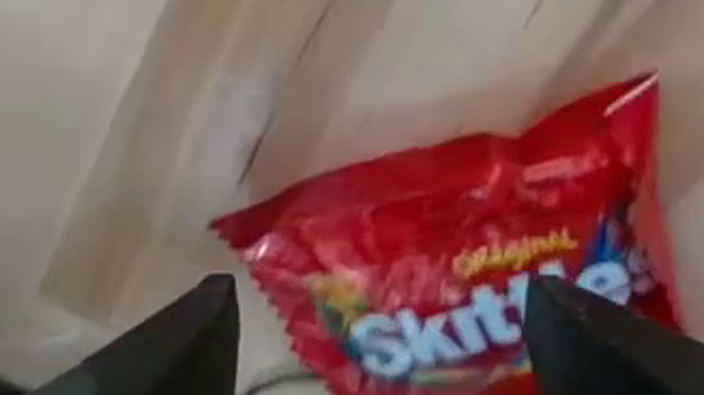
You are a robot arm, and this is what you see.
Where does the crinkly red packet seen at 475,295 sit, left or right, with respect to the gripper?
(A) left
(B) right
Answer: B
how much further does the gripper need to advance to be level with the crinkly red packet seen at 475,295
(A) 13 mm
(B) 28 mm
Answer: A
